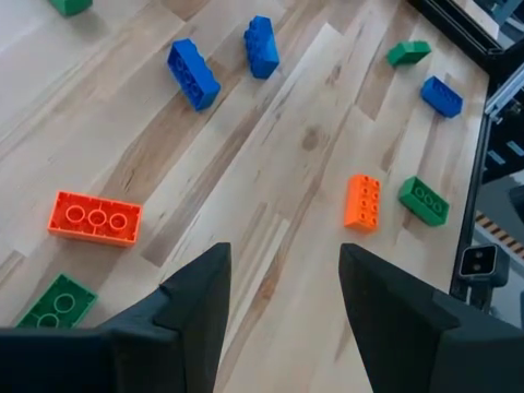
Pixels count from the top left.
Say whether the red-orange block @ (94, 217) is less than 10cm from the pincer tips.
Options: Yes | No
No
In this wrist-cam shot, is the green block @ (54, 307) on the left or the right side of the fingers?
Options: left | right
left
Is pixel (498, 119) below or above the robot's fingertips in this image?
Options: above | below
above
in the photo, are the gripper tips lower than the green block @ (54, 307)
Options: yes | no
no
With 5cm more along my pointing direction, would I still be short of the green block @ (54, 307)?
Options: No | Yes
Yes
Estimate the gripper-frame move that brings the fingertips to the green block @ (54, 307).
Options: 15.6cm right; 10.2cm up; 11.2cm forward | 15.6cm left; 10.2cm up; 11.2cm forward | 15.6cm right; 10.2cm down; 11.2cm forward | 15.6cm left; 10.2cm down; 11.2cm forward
15.6cm left; 10.2cm down; 11.2cm forward
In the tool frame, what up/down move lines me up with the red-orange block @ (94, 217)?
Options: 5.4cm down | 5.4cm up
5.4cm down
